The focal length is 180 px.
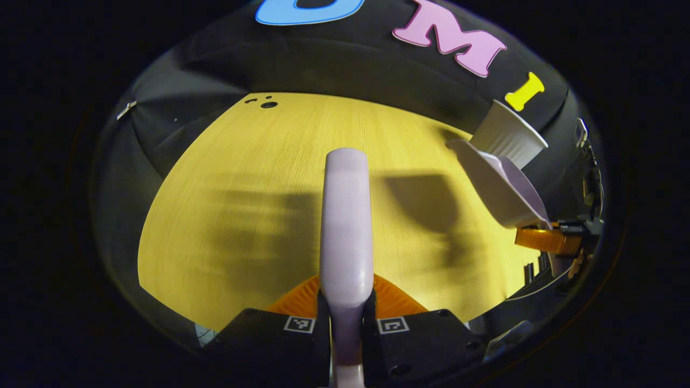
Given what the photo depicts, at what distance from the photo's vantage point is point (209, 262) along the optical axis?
0.539ft

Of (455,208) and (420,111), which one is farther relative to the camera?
(420,111)

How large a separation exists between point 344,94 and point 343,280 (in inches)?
23.43

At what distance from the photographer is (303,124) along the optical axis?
0.355 m

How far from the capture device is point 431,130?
462 millimetres

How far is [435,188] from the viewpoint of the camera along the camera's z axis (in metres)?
0.315

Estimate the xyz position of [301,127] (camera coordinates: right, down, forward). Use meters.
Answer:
(-0.099, -0.178, 0.348)

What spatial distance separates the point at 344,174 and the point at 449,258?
241mm

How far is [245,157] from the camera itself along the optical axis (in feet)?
0.904

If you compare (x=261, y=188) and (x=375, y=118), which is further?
(x=375, y=118)

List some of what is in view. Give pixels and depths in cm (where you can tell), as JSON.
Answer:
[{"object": "dustpan", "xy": [501, 188]}, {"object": "yellow table", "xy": [242, 215], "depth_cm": 21.6}, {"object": "lilac broom", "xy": [345, 215], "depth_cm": 11.5}, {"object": "bin", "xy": [509, 137]}]

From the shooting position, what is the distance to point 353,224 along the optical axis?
11.2 cm

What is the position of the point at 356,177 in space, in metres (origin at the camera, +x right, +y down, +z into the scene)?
(0.008, -0.017, 0.129)

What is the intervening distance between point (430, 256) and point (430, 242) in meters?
0.027

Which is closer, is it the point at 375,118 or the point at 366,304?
the point at 366,304

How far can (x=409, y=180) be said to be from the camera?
31.3cm

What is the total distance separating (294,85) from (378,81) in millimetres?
278

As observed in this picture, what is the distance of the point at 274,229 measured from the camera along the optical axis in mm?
216
